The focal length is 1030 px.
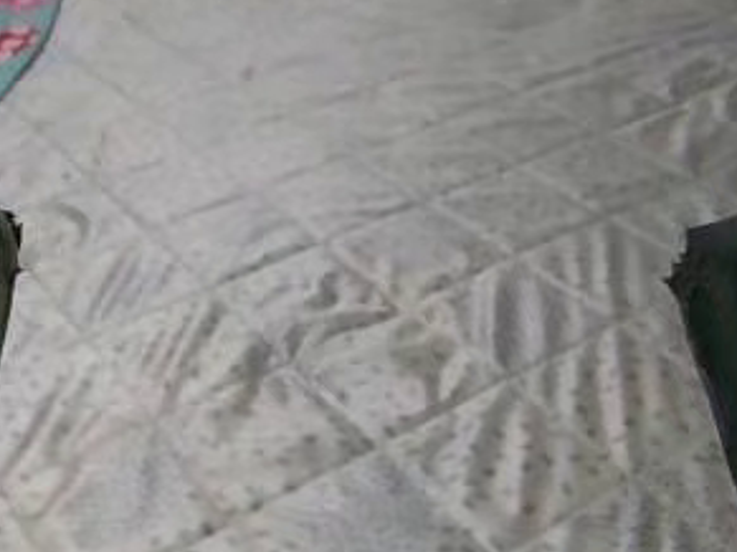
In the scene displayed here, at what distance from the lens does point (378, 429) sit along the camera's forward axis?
63.2 cm

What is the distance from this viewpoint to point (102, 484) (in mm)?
599

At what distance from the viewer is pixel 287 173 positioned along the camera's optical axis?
86.7 cm

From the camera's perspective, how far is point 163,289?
29.28 inches

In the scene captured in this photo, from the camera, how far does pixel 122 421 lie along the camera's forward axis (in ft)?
2.098

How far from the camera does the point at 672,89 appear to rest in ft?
3.168

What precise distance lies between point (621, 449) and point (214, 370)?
9.96 inches

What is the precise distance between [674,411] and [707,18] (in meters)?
0.586

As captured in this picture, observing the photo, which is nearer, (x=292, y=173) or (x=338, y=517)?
(x=338, y=517)

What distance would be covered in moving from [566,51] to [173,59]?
0.396 metres

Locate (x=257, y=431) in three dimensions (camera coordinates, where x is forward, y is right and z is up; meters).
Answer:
(0.631, -0.068, -0.094)

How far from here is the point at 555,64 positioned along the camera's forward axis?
3.329 feet

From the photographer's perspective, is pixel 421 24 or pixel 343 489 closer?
pixel 343 489

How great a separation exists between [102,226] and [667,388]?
43.3cm

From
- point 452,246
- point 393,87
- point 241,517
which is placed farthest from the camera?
point 393,87

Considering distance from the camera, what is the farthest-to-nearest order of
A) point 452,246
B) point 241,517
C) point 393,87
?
point 393,87, point 452,246, point 241,517

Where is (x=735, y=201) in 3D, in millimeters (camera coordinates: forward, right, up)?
(822, 279, 58)

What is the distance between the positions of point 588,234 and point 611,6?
0.430m

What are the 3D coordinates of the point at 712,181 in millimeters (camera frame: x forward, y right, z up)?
(845, 270, 76)

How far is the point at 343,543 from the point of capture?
56.6 centimetres

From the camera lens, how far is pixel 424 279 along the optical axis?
747mm

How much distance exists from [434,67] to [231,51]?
0.213m
